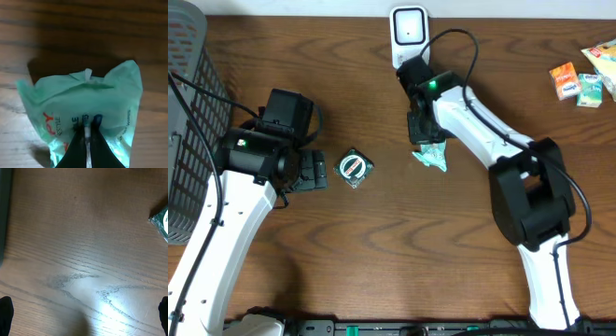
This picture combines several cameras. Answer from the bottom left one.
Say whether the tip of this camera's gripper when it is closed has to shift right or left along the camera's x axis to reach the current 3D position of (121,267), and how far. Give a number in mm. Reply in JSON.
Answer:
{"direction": "right", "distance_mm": 66}

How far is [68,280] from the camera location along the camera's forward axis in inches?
11.31

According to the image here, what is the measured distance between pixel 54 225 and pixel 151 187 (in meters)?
0.173

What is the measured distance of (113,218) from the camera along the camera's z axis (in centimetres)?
25.4

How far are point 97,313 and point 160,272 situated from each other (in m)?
0.137

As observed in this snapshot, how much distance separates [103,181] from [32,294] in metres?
0.250

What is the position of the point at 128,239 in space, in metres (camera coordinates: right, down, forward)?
(0.076, -0.021, 0.256)

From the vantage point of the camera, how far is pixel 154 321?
271 mm

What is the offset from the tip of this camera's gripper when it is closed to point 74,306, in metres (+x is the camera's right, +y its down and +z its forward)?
(-0.018, 0.071, 0.198)

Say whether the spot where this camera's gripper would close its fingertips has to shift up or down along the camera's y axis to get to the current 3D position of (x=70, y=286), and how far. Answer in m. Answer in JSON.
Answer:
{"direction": "down", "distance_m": 0.031}

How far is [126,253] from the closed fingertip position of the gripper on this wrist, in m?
0.183

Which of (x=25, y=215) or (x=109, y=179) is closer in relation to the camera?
(x=109, y=179)

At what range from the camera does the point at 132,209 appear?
0.809 ft

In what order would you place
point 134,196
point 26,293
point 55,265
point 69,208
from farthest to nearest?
point 26,293, point 55,265, point 69,208, point 134,196

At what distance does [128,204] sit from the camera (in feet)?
0.809

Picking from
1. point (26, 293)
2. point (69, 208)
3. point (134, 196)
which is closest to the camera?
point (134, 196)

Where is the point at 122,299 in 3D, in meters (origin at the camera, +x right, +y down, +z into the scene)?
(0.070, 0.086, 0.275)

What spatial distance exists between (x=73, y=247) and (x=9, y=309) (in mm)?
189

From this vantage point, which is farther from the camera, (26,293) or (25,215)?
(26,293)

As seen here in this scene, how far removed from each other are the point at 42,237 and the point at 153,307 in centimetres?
23.7

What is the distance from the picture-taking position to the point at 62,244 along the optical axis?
0.910 feet

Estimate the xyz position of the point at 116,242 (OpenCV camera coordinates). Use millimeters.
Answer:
(56, -17, 260)

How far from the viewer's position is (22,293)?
309 millimetres

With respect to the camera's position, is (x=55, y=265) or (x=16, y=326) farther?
(x=16, y=326)

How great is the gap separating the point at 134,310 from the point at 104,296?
0.195 feet

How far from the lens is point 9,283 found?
31.1 cm

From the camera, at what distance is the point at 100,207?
0.255 meters
